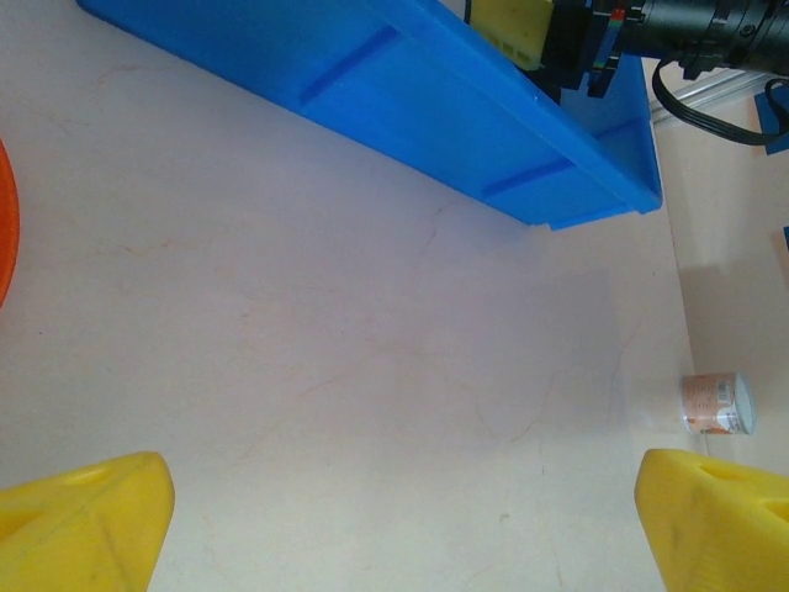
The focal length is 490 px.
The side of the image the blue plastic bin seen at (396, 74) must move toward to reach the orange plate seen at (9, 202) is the left.
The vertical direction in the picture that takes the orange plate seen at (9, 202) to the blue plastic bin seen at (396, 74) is up.
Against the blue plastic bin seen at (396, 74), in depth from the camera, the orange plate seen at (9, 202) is closer.
